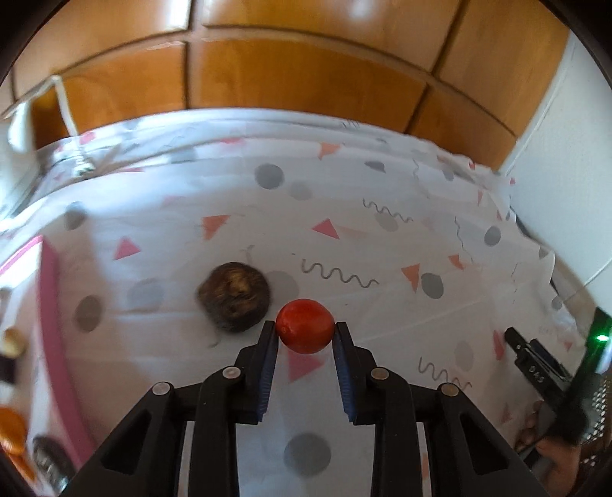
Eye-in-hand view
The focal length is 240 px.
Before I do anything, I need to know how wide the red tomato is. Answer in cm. roughly 2.7 cm
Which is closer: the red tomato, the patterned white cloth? the red tomato
